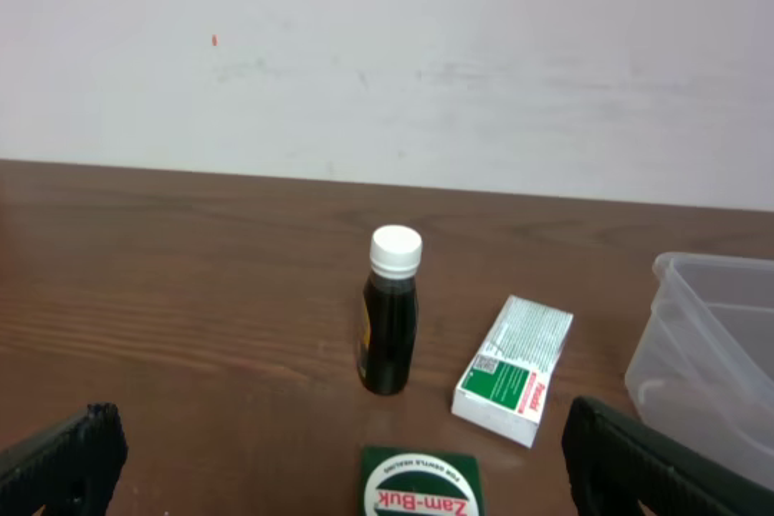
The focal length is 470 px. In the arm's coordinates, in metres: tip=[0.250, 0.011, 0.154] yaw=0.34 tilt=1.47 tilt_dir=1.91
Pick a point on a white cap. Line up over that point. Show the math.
White cap: pixel (394, 241)
Spot straight below the gripper: below the picture
Error right in the picture ~ 0.039 m
Error up in the picture ~ 0.170 m
Picture right, in the arm's axes = (cos(yaw), sin(yaw)) = (cos(0.34), sin(0.34)) = (0.943, 0.333)
Picture up, in the arm's axes = (-sin(yaw), cos(yaw)) = (-0.333, 0.943)
Move = error right * picture right + error up * picture up = 0.039 * (0.943, 0.333) + 0.170 * (-0.333, 0.943) = (-0.020, 0.173) m
Goal = tip + move = (0.250, 0.011) + (-0.020, 0.173) = (0.230, 0.184) m
Distance to move = sqrt((-0.020)**2 + 0.173**2) = 0.174 m
Lined up before the move (within 0.02 m)? 0.174 >= 0.02, so no
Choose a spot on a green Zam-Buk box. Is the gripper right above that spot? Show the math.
Green Zam-Buk box: pixel (417, 482)
Spot straight below the gripper: below the picture
Error right in the picture ~ 0.052 m
Error up in the picture ~ 0.078 m
Picture right, in the arm's axes = (cos(yaw), sin(yaw)) = (cos(0.34), sin(0.34)) = (0.943, 0.333)
Picture up, in the arm's axes = (-sin(yaw), cos(yaw)) = (-0.333, 0.943)
Move = error right * picture right + error up * picture up = 0.052 * (0.943, 0.333) + 0.078 * (-0.333, 0.943) = (0.023, 0.091) m
Goal = tip + move = (0.250, 0.011) + (0.023, 0.091) = (0.273, 0.102) m
Distance to move = sqrt(0.023**2 + 0.091**2) = 0.094 m
Lined up (within 0.02 m)? 0.094 >= 0.02, so no
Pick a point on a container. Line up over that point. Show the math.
Container: pixel (707, 374)
Spot straight below the gripper: below the picture
Error right in the picture ~ 0.218 m
Error up in the picture ~ 0.123 m
Picture right, in the arm's axes = (cos(yaw), sin(yaw)) = (cos(0.34), sin(0.34)) = (0.943, 0.333)
Picture up, in the arm's axes = (-sin(yaw), cos(yaw)) = (-0.333, 0.943)
Move = error right * picture right + error up * picture up = 0.218 * (0.943, 0.333) + 0.123 * (-0.333, 0.943) = (0.165, 0.189) m
Goal = tip + move = (0.250, 0.011) + (0.165, 0.189) = (0.415, 0.200) m
Distance to move = sqrt(0.165**2 + 0.189**2) = 0.251 m
Lined up before the move (within 0.02 m)? 0.251 >= 0.02, so no
